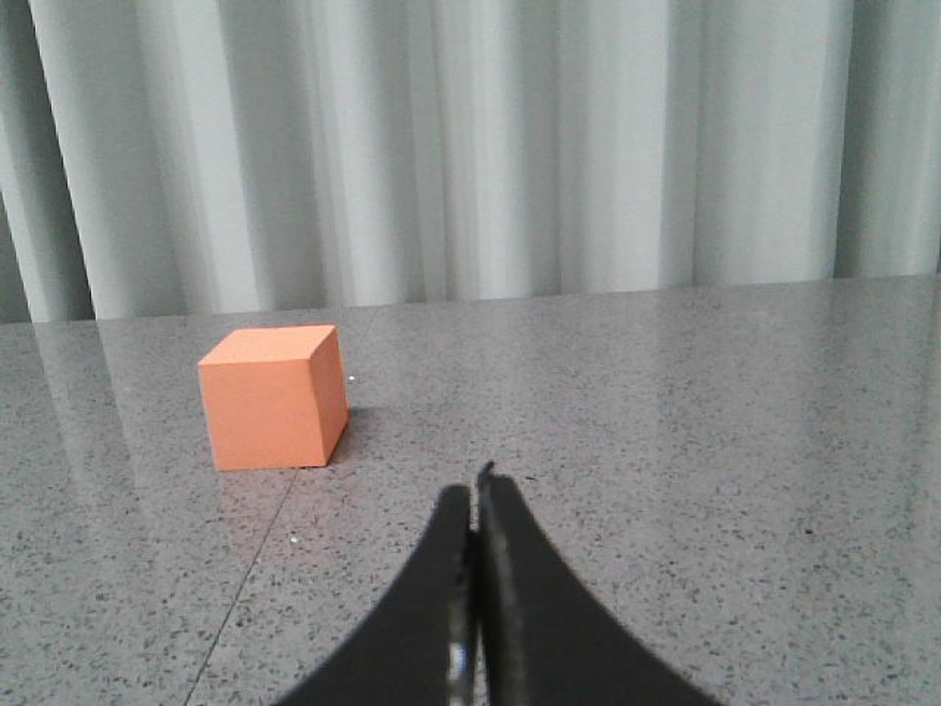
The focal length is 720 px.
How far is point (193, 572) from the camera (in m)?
0.31
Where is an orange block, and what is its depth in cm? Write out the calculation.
Location: (269, 381)
Edge pixels: (203, 401), (344, 394)
Apparent size = √((344 − 203)² + (401 − 394)²) = 141 px
Physical size ≈ 8.1 cm
Depth = focal length × physical size / apparent size = 720 × 8.1 / 141 = 41.4 cm
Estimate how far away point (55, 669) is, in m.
0.26
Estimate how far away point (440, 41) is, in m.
0.66
